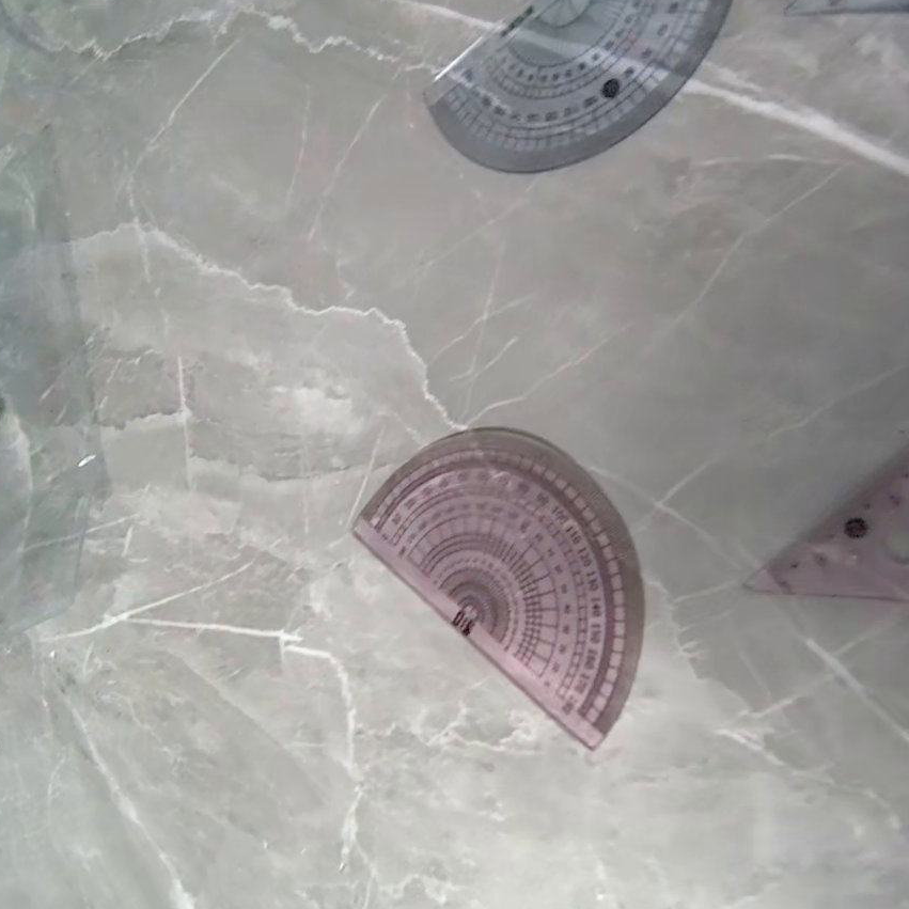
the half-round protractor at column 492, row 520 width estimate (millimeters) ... 55
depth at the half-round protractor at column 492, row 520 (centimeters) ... 21
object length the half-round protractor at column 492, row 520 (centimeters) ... 9
